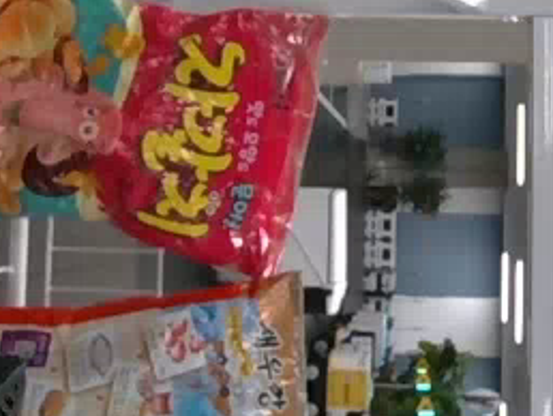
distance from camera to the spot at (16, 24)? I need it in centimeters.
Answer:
48.5 cm.
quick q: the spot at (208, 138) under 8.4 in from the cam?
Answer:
No.
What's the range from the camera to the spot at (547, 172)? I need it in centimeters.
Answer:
53.0 cm.
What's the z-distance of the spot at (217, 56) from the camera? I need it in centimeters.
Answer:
50.3 cm.
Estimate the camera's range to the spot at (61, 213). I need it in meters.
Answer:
0.526 m.
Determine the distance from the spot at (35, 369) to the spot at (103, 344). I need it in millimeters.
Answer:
41 mm.
